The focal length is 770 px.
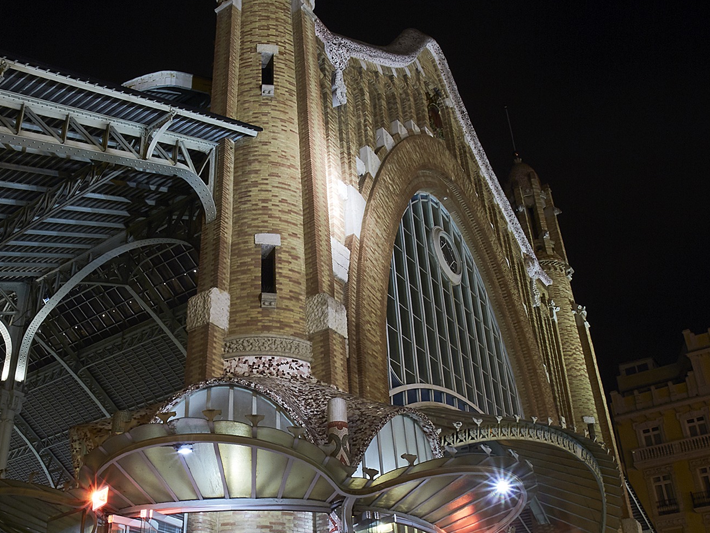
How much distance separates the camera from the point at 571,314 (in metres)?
38.3

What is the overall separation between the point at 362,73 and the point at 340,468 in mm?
17331

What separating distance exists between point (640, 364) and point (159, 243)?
36.6 meters

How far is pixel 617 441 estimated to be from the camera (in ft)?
142

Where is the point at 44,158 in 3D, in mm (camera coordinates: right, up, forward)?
(-7533, 2630, 18346)

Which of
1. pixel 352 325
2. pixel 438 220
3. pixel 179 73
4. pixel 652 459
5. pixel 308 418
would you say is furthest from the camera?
pixel 652 459

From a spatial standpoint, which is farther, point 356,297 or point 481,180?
point 481,180

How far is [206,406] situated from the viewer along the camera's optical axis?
12776 mm

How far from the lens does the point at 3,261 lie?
2145cm

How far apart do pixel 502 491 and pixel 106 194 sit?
13.3 meters

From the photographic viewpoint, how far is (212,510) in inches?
512

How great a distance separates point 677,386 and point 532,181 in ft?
44.4

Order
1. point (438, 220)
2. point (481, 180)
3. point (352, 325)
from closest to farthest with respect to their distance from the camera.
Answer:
point (352, 325)
point (438, 220)
point (481, 180)

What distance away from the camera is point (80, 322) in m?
28.6

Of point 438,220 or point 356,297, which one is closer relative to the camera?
point 356,297

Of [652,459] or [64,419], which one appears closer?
[64,419]

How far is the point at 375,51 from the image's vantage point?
27.8 m

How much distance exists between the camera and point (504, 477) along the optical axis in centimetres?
1332

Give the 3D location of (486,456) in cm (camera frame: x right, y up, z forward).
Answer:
(212, -312, 1274)

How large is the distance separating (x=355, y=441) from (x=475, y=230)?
1784 centimetres

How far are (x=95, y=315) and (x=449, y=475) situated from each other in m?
19.3

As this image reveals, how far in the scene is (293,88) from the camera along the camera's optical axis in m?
20.5

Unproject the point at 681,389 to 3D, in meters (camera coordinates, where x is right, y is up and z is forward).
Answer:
(17.49, -6.76, 43.58)
